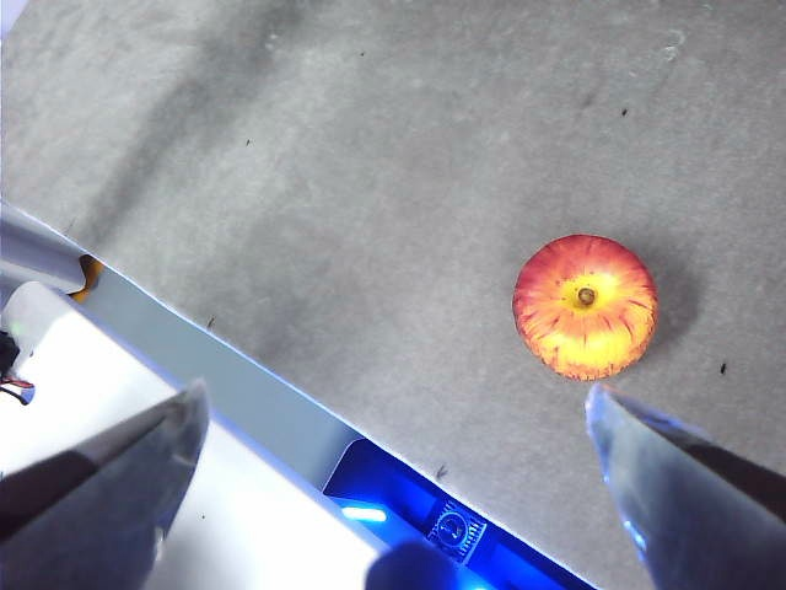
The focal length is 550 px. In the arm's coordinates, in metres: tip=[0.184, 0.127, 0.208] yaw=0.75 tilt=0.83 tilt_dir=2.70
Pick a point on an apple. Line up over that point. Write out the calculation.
Apple: pixel (585, 295)
Where the gripper would land: (533, 470)
Gap right in the image ≈ 0.041 m
Gap up in the image ≈ 0.074 m
Image right, in the arm's axes = (cos(yaw), sin(yaw)) = (cos(0.75), sin(0.75)) = (0.732, 0.682)
Image up, in the arm's axes = (-sin(yaw), cos(yaw)) = (-0.682, 0.732)
Move = gap right × image right + gap up × image up = 0.041 × (0.732, 0.682) + 0.074 × (-0.682, 0.732) = (-0.020, 0.082) m
New position = tip + move = (0.184, 0.127) + (-0.020, 0.082) = (0.164, 0.209) m
Length of the move = √((-0.020)² + 0.082²) = 0.084 m
Lined up before the move (within 0.02 m)? 0.084 ≥ 0.02, so no
